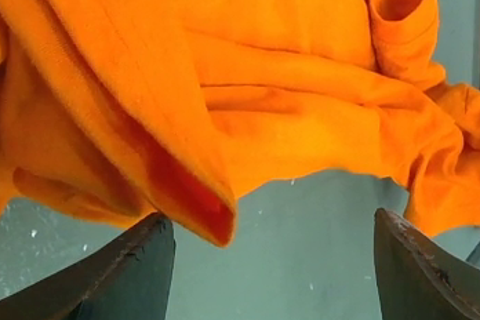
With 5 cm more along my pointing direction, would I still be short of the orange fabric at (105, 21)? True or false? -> false
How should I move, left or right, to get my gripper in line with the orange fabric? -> left
